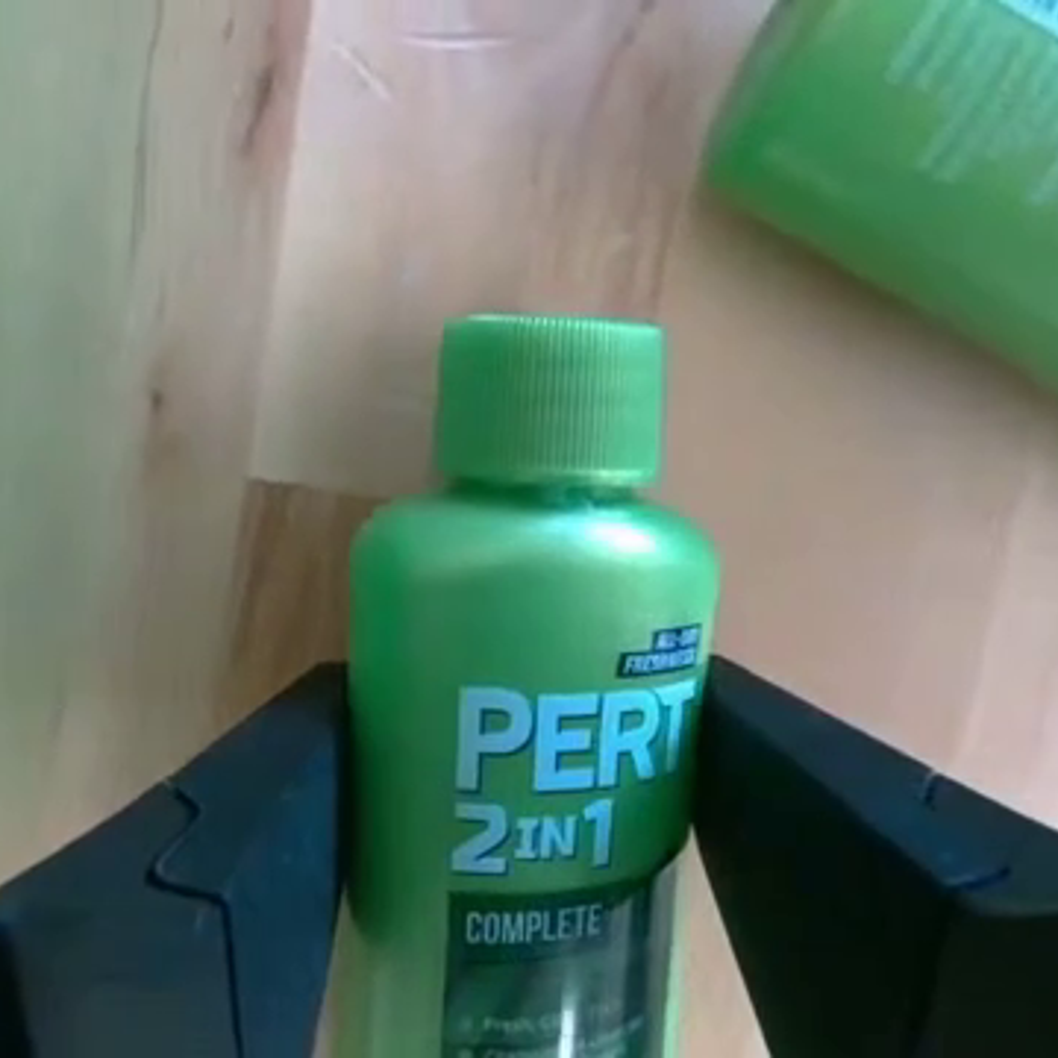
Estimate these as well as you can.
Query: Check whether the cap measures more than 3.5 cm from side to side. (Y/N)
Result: N
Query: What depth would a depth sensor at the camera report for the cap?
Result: 8.5 cm
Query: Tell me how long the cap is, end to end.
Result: 2.1 cm
